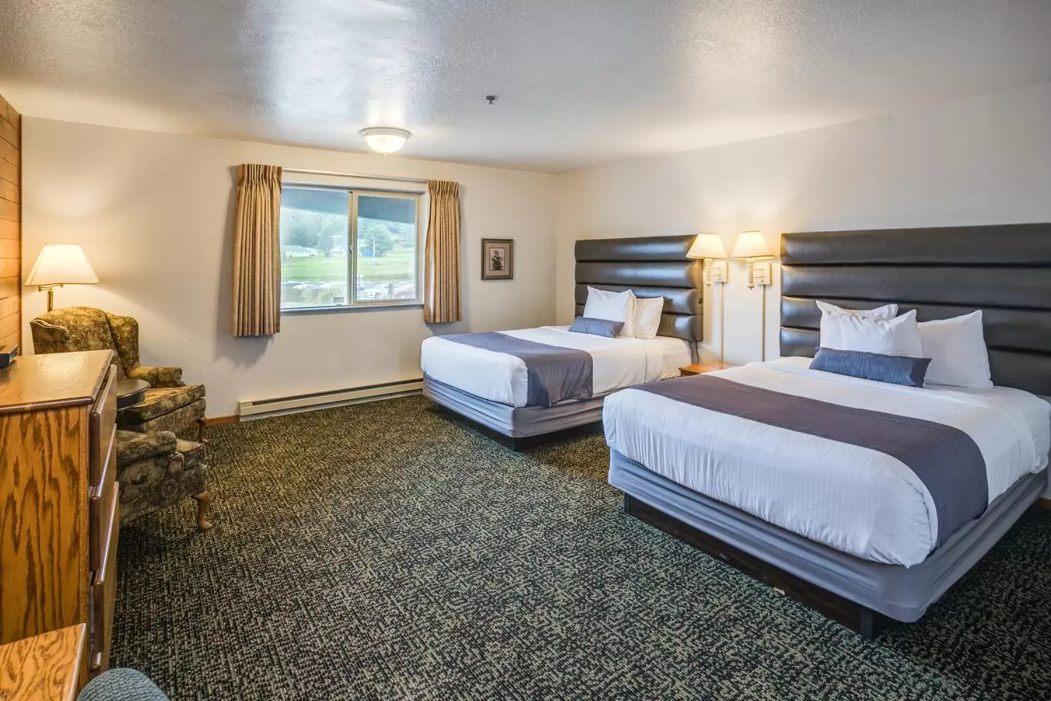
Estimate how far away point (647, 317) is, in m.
5.38
